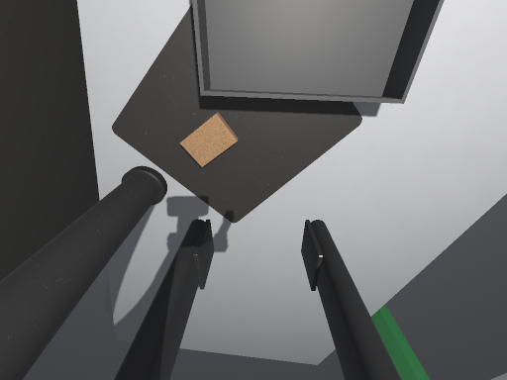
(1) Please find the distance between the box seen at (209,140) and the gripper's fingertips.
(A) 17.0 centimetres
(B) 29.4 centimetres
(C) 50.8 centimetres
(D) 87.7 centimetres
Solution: (B)
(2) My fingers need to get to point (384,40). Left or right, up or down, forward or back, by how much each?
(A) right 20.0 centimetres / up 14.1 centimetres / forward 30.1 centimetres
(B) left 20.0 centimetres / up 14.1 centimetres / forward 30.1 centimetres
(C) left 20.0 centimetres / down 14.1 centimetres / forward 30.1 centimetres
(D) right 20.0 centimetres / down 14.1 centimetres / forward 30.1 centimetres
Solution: (A)
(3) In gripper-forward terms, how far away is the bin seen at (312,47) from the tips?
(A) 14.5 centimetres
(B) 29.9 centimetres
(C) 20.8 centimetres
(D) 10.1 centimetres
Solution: (B)
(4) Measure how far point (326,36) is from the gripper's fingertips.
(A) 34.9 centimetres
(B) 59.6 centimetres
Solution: (A)
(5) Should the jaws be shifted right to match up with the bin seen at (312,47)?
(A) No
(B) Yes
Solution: (B)
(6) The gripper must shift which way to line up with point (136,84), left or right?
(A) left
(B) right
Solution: (A)
